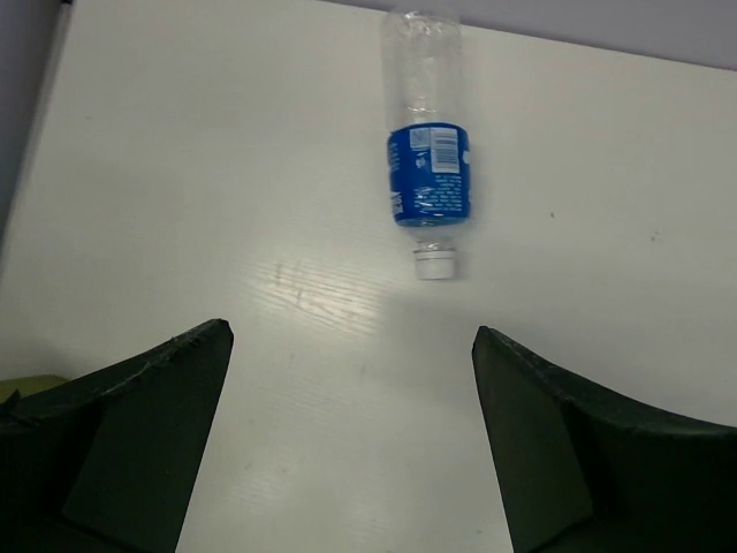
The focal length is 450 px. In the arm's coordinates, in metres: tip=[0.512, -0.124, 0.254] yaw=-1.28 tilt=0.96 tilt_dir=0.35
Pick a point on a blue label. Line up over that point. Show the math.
Blue label: at (428, 152)
Spot straight below the gripper: (386, 320)
Gap right in the picture ~ 0.033 m
Gap up in the picture ~ 0.118 m
Picture right, in the arm's axes = (cos(yaw), sin(yaw)) = (cos(-1.28), sin(-1.28)) = (0.287, -0.958)
Picture up, in the arm's axes = (-sin(yaw), cos(yaw)) = (0.958, 0.287)
Move = gap right * picture right + gap up * picture up = 0.033 * (0.287, -0.958) + 0.118 * (0.958, 0.287) = (0.123, 0.002) m
New position = tip + move = (0.512, -0.124) + (0.123, 0.002) = (0.635, -0.122) m
Length of the move = sqrt(0.123**2 + 0.002**2) = 0.123 m
Already lined up (within 0.02 m)? 0.123 >= 0.02, so no
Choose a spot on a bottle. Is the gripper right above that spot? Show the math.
Bottle: at (420, 33)
Spot straight below the gripper: (386, 320)
Gap right in the picture ~ 0.030 m
Gap up in the picture ~ 0.239 m
Picture right, in the arm's axes = (cos(yaw), sin(yaw)) = (cos(-1.28), sin(-1.28)) = (0.287, -0.958)
Picture up, in the arm's axes = (-sin(yaw), cos(yaw)) = (0.958, 0.287)
Move = gap right * picture right + gap up * picture up = 0.030 * (0.287, -0.958) + 0.239 * (0.958, 0.287) = (0.238, 0.040) m
New position = tip + move = (0.512, -0.124) + (0.238, 0.040) = (0.750, -0.084) m
Length of the move = sqrt(0.238**2 + 0.040**2) = 0.241 m
Lined up (within 0.02 m)? 0.241 >= 0.02, so no
